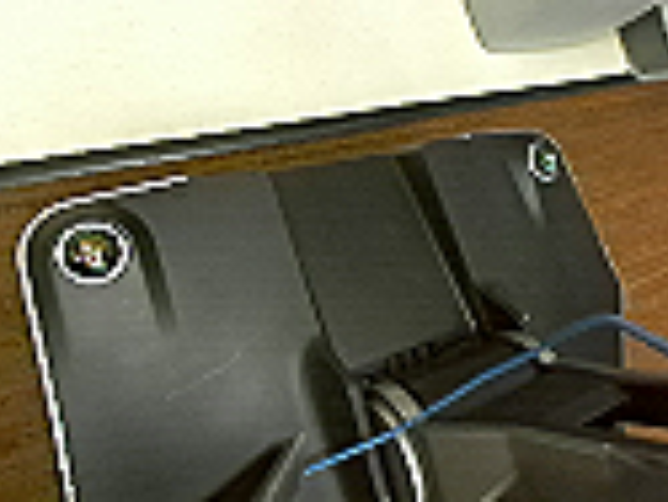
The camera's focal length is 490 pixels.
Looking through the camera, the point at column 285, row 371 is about 454 millimetres away.
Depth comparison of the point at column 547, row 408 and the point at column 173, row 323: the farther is the point at column 173, row 323.
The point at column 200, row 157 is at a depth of 785 millimetres.
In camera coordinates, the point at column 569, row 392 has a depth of 376 millimetres.
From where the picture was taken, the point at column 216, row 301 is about 459 millimetres away.
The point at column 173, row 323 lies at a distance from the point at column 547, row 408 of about 323 millimetres.
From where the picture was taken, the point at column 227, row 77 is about 809 millimetres away.
